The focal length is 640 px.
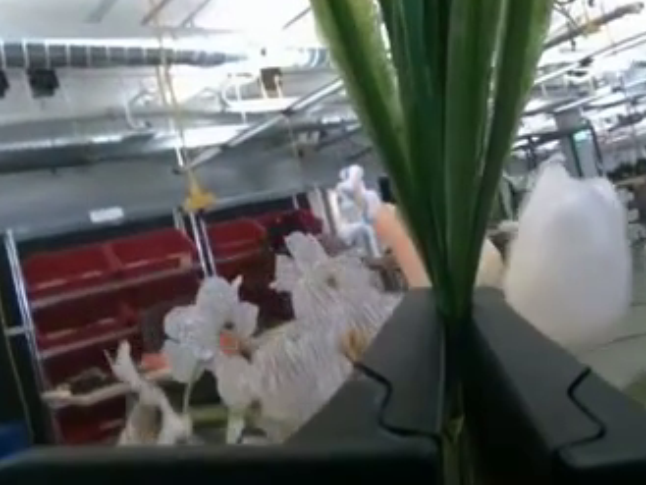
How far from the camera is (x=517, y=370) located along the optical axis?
0.072 metres

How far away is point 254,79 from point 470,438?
15.422ft

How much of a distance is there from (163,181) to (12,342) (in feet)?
4.278

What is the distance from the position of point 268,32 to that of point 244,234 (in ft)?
4.738

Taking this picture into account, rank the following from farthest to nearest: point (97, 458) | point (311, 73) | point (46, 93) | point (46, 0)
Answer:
point (311, 73), point (46, 93), point (46, 0), point (97, 458)

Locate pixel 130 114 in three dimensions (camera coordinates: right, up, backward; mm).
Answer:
(-1245, 842, -4251)

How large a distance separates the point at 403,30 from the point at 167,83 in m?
4.550

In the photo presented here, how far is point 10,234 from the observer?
13.015 ft

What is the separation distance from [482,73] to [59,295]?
13.841ft

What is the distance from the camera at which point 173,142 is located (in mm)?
4407

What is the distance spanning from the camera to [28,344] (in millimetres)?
3868

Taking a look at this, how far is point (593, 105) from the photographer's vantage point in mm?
4494

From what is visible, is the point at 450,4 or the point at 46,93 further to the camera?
the point at 46,93

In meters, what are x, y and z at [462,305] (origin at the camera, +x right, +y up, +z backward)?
(0.021, -0.009, -0.093)

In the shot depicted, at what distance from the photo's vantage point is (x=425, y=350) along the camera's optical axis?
0.078 meters

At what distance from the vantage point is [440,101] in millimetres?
90

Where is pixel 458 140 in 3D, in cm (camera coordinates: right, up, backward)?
(2.0, 1.5, -9.1)

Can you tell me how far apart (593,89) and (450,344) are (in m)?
4.960

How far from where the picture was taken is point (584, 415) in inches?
2.43

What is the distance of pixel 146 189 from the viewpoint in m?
4.294

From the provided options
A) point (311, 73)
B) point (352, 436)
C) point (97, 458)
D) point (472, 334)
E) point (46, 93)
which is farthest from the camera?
point (311, 73)

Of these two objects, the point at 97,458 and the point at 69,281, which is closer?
the point at 97,458

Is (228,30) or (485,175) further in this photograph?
(228,30)
